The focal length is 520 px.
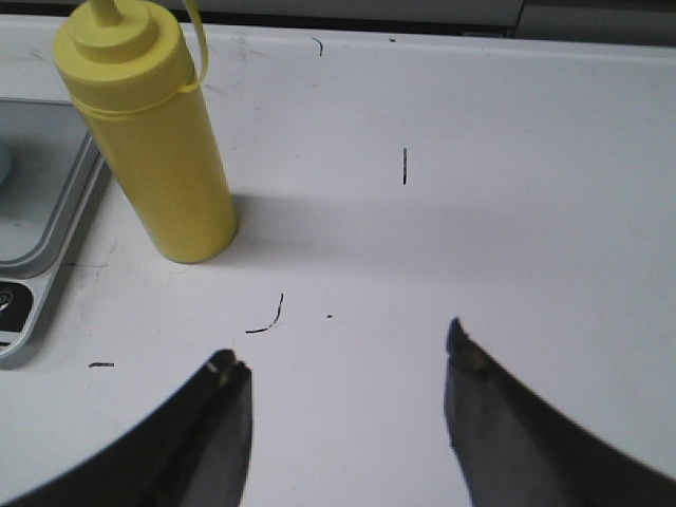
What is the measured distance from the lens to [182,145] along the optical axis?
0.916ft

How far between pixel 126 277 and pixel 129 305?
2.3cm

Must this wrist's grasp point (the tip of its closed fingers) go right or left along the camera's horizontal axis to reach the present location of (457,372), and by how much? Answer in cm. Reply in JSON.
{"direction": "right", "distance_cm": 2.1}

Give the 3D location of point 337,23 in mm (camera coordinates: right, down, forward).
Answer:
(3, -215, 516)

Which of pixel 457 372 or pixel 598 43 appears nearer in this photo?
pixel 457 372

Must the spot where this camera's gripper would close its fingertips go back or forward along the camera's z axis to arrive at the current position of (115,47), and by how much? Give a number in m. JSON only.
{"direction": "forward", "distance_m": 0.119}

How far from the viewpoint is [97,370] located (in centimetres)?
33.0

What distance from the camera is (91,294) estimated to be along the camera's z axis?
1.173 ft

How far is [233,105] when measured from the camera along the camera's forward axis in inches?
18.00

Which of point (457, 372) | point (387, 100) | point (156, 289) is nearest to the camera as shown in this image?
point (457, 372)

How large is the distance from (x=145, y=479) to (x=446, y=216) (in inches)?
13.75

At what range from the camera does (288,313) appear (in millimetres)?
352

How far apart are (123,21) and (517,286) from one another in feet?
0.941

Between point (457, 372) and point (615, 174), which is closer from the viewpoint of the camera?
point (457, 372)

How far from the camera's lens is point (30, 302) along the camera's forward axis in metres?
0.331

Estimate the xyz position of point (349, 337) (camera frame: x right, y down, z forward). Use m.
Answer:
(0.009, 0.063, 0.342)

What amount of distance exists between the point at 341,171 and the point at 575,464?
36.1cm

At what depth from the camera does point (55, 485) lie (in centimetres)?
6.6

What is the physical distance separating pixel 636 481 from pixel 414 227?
1.081 feet

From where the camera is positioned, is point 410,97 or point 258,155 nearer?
point 258,155

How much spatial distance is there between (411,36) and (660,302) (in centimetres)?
31.8

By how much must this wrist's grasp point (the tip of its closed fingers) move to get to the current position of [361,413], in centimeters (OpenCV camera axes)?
(1.3, 7.2, 19.9)

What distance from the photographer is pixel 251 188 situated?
40.8 cm

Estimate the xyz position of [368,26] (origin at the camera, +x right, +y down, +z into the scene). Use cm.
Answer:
(3.3, -21.2, 51.7)

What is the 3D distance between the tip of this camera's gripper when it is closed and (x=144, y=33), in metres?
0.199

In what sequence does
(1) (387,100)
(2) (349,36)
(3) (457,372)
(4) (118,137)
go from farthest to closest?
(2) (349,36) → (1) (387,100) → (4) (118,137) → (3) (457,372)

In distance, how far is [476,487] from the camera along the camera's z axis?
0.312ft
